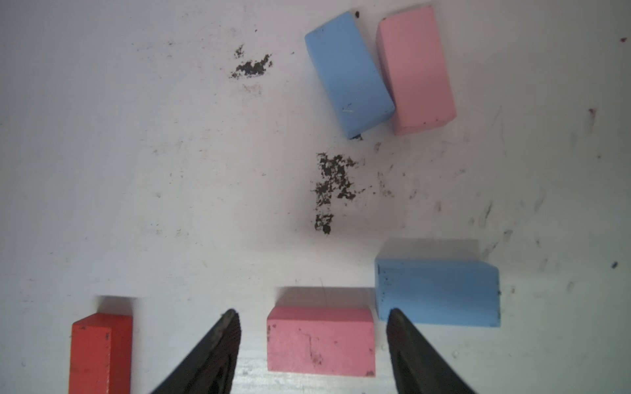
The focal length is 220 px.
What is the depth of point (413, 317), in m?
0.119
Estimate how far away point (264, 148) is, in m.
0.145
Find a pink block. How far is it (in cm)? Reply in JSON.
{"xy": [321, 340], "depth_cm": 12.4}
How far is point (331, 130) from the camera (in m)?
0.140
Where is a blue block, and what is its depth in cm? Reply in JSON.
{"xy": [437, 293], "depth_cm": 11.7}
